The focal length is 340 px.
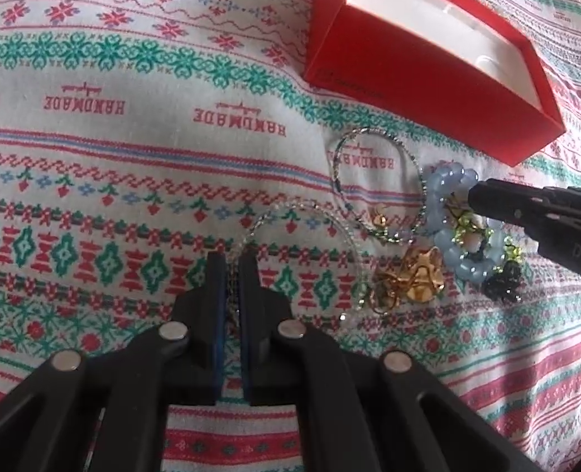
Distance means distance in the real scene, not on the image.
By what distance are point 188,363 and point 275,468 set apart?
0.260 ft

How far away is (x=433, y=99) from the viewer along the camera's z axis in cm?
16.9

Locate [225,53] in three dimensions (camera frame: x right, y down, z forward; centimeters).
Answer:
(-2.9, -8.5, 14.2)

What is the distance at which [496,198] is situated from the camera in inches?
6.52

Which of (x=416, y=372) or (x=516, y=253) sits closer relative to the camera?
(x=416, y=372)

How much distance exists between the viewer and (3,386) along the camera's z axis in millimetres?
88

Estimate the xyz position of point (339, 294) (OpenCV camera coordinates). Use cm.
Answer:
(2.2, 2.5, 14.7)

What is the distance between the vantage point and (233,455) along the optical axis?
11.0 cm

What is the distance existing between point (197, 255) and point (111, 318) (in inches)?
1.64

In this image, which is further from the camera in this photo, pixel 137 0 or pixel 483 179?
pixel 483 179

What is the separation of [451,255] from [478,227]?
0.030 meters

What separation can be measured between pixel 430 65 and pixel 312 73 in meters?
0.063

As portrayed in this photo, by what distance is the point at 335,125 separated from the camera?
0.565 ft

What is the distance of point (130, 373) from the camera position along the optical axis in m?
0.063

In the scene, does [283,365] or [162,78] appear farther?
[162,78]

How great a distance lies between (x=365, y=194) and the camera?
16.7cm

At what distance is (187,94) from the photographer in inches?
5.14

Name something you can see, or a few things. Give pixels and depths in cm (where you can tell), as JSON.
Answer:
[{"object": "clear bead strand", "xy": [301, 212]}, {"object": "bedspread", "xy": [77, 11], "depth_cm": 11.3}]
